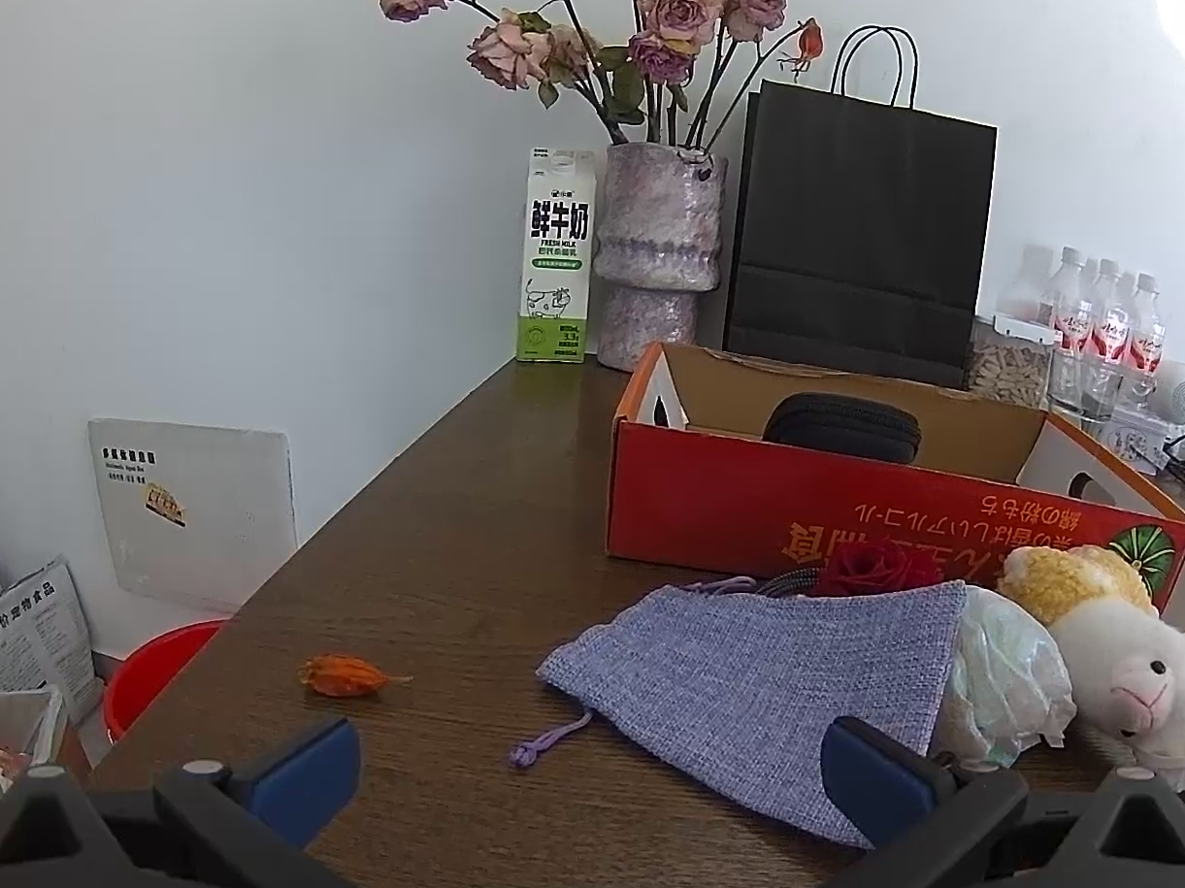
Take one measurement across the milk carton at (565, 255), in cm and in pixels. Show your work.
True size ≈ 7.0 cm
Opposite edges: (524, 253), (591, 257)
Size in the image = √((591 - 524)² + (257 - 253)²) = 67 px
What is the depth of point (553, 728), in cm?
25.0
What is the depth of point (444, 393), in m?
0.898
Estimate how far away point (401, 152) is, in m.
0.771
